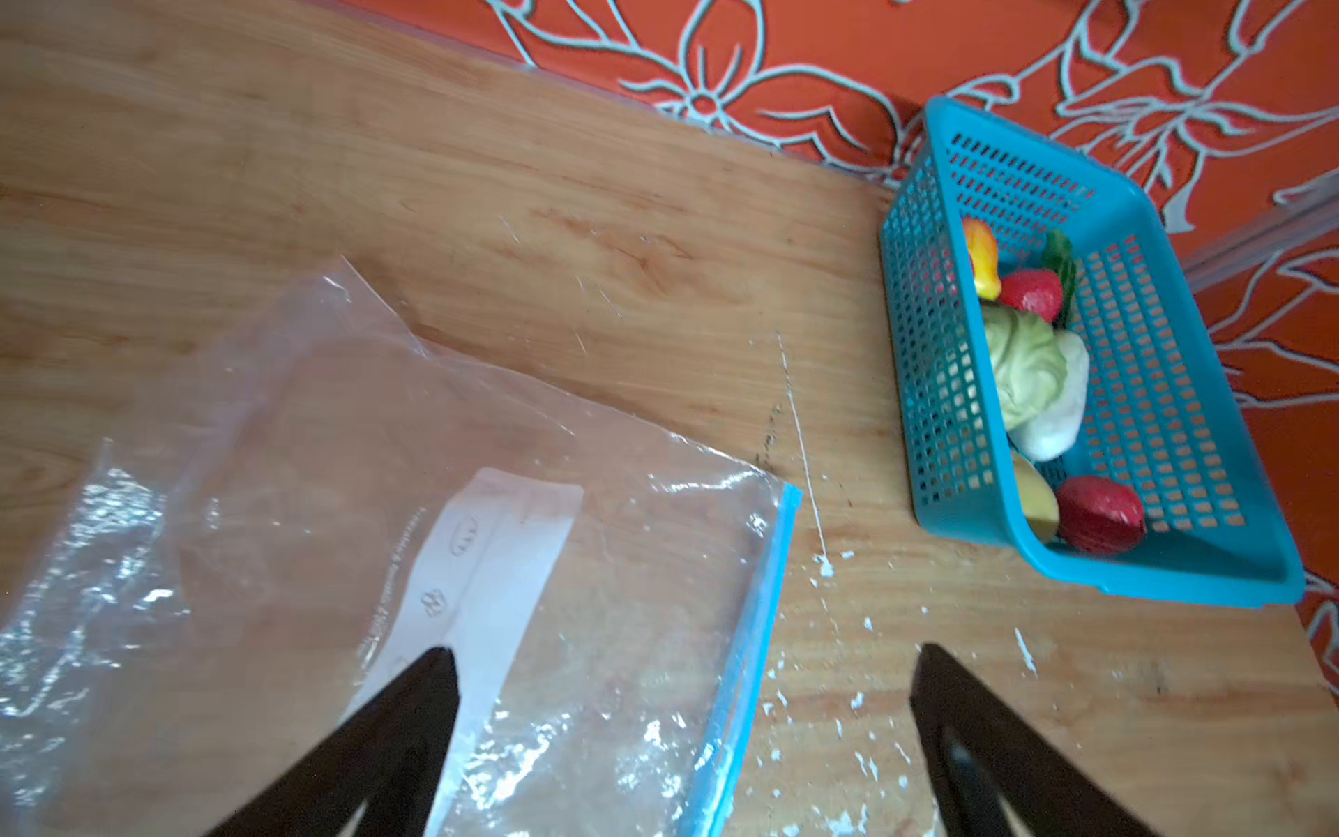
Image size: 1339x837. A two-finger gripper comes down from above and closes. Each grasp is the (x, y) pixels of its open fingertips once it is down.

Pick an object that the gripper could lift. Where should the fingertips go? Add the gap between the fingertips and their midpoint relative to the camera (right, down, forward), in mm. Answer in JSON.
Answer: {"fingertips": [[391, 570], [549, 628]], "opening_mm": 78, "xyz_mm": [-100, 88, 224]}

